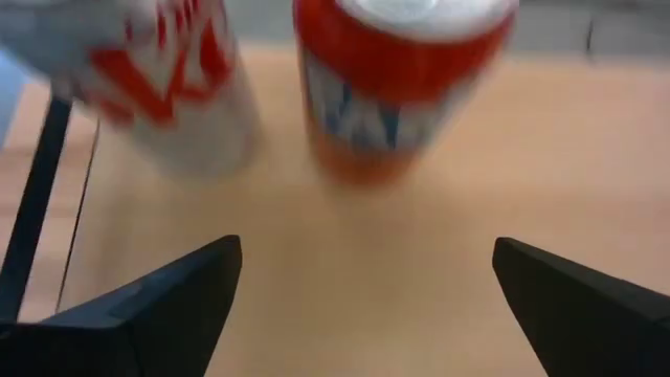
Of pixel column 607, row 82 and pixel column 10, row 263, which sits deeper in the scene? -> Pixel column 607, row 82
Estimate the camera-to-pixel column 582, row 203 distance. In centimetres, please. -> ~19.3cm
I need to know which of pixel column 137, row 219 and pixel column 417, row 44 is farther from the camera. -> Pixel column 137, row 219
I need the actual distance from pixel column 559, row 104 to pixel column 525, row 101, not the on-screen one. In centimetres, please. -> ~2.2cm
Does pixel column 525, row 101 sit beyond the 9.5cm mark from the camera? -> Yes
